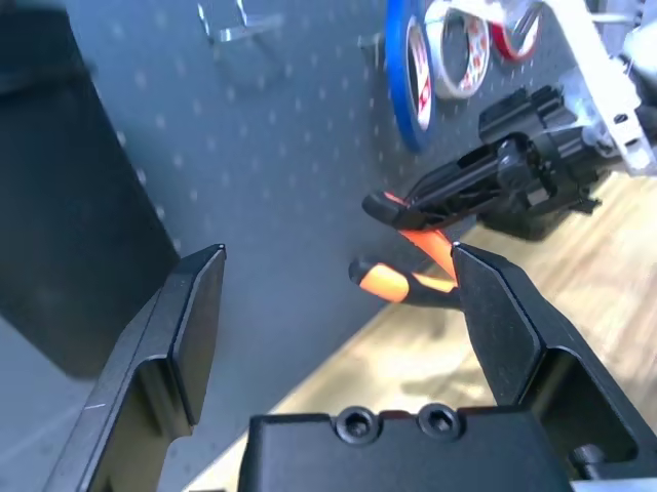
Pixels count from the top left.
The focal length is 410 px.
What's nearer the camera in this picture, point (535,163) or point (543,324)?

point (543,324)

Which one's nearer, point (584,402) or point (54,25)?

point (584,402)

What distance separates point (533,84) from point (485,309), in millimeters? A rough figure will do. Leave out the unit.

581

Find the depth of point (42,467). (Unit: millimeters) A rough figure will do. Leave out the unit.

241

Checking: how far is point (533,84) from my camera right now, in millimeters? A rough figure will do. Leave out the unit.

570

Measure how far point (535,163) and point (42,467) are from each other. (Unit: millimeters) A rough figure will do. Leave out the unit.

336

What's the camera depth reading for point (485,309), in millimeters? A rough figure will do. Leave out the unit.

108

